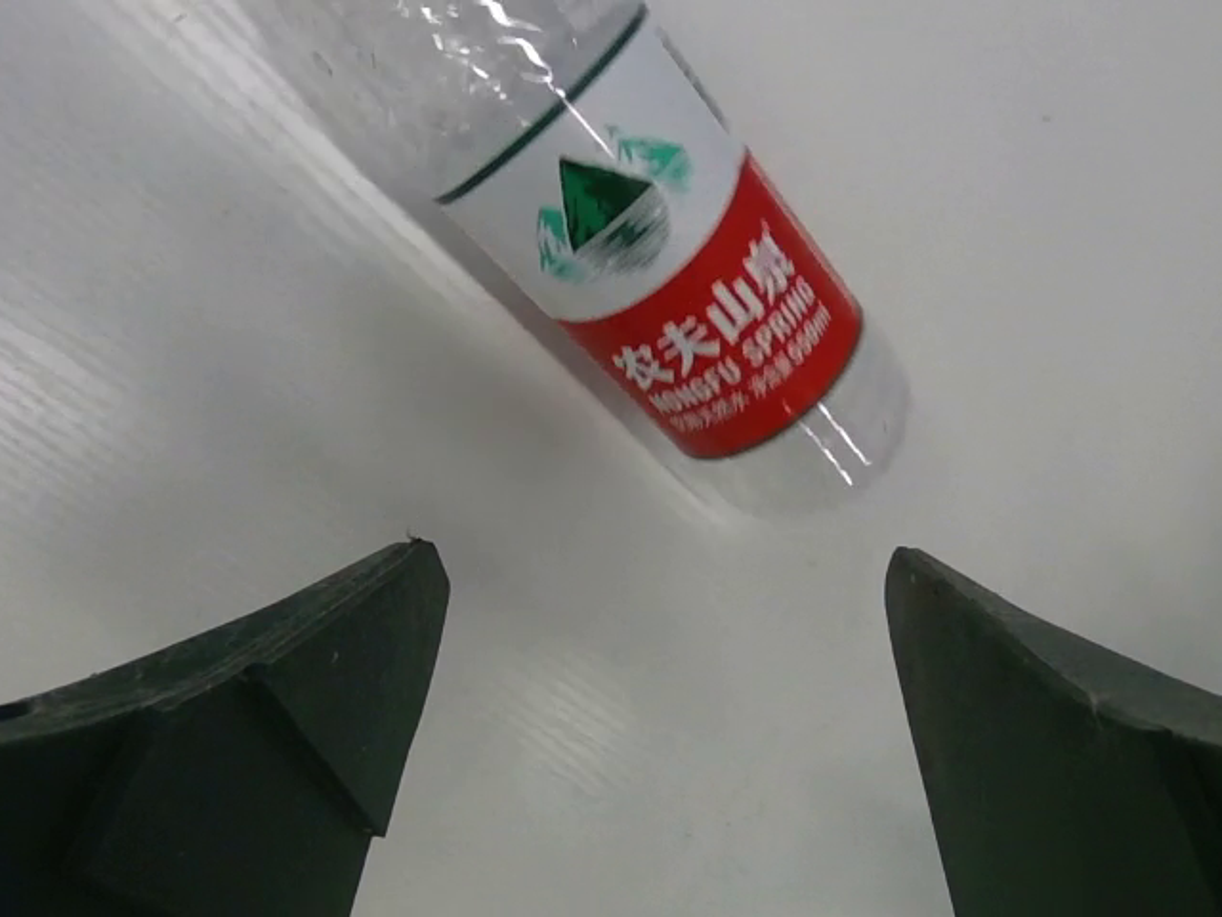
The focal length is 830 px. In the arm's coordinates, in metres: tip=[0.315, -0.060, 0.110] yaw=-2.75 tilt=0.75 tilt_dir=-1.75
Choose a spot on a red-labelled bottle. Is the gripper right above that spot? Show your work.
Red-labelled bottle: at (669, 287)
Where the gripper would land: (510, 435)
Offset right in the image ~ 0.023 m
Offset up in the image ~ 0.045 m
Image right, in the arm's axes = (cos(yaw), sin(yaw)) = (cos(-2.75), sin(-2.75)) = (-0.924, -0.382)
Image up, in the arm's axes = (-sin(yaw), cos(yaw)) = (0.382, -0.924)
Move = offset right * image right + offset up * image up = 0.023 * (-0.924, -0.382) + 0.045 * (0.382, -0.924) = (-0.004, -0.050) m
Goal = tip + move = (0.315, -0.060) + (-0.004, -0.050) = (0.311, -0.110) m
Distance to move = sqrt((-0.004)**2 + (-0.050)**2) = 0.050 m
Lined up (within 0.02 m)? 0.050 >= 0.02, so no
